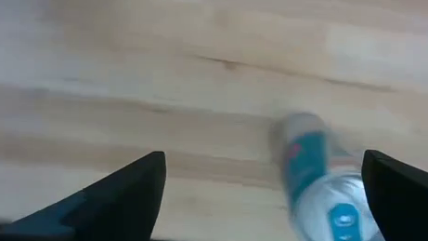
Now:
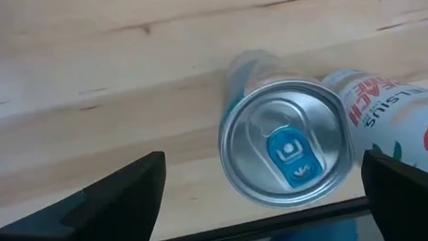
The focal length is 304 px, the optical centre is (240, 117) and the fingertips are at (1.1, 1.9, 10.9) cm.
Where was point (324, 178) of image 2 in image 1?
out of view
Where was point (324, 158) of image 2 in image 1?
[364, 234]
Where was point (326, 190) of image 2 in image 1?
out of view
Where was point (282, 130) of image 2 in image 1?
[344, 204]
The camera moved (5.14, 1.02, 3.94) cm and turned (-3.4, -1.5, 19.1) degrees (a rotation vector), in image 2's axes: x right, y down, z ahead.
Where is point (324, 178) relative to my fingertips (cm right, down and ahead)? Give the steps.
In image 1: out of view, so can't triangulate
Estimated depth ≈ 12.3 cm
Right of the camera = (x − centre x) × depth / focal length = (324 − 240) × 12.3 / 304 = 3.4 cm
Down from the camera = (y − centre y) × depth / focal length = (178 − 117) × 12.3 / 304 = 2.5 cm
Offset = (right, down, depth) − fingertips = (3.4, 2.5, 12.3) − (1.1, 1.9, 10.9) = (2.3, 0.6, 1.4) cm
Would the fingertips close on that exact spot? maybe
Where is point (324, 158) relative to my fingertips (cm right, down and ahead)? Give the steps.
In image 1: (364, 234)
Lens distortion: small
With the camera's turn undone = (364, 234) rotated by (3.4, 1.5, -19.1) degrees = (400, 168)
Shift in x = 400 − 324 = 76 px
Pixels from centre = 400 − 240 = 160 px
Depth = (focal length × move right − pixels from centre × move ahead) / shift = (304 × 5.14 − 160 × 3.94) / 76 = (1562.56 − 630.4) / 76 = 932.16 / 76 = 12.3 cm
Right of the camera = (x − centre x) × depth / focal length = (324 − 240) × 12.3 / 304 = 3.4 cm
Down from the camera = (y − centre y) × depth / focal length = (158 − 117) × 12.3 / 304 = 1.7 cm
Offset = (right, down, depth) − fingertips = (3.4, 1.7, 12.3) − (1.1, 1.9, 10.9) = (2.3, -0.2, 1.4) cm
Would the fingertips close on that exact spot? maybe
